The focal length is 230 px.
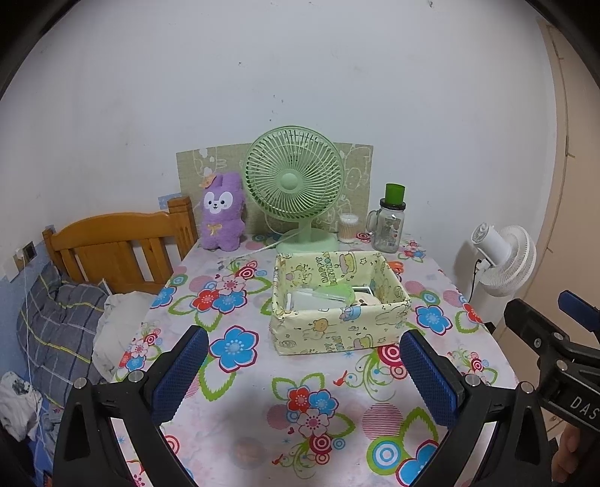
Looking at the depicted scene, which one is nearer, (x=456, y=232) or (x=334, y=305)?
(x=334, y=305)

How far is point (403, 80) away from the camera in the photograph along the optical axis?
48.3 centimetres

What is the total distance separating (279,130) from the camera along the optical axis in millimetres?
398

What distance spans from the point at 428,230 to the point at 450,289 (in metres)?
0.354

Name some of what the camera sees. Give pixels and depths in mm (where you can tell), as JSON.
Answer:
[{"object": "purple plush toy", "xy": [221, 213], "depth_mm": 589}, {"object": "green fan", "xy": [294, 179], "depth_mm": 434}, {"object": "bench", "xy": [232, 423], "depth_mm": 237}, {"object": "yellow patterned box", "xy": [338, 330], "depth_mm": 306}, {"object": "glass jar", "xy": [387, 228]}]

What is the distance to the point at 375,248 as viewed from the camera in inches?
24.98

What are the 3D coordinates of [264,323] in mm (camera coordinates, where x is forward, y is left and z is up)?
(402, 67, -111)

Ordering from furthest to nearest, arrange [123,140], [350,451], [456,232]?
[456,232] → [123,140] → [350,451]

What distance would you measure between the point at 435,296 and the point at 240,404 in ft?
1.448

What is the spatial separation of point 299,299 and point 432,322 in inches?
10.63

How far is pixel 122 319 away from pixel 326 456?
562 millimetres

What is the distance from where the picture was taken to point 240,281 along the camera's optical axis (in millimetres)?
510

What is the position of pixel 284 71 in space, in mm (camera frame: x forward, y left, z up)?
(475, 49, 528)

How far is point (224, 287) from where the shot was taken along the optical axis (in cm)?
49.0

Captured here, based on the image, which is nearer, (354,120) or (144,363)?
(144,363)

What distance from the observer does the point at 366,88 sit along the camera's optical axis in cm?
50.7

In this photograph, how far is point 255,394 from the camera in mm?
281

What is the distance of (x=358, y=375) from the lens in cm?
30.6
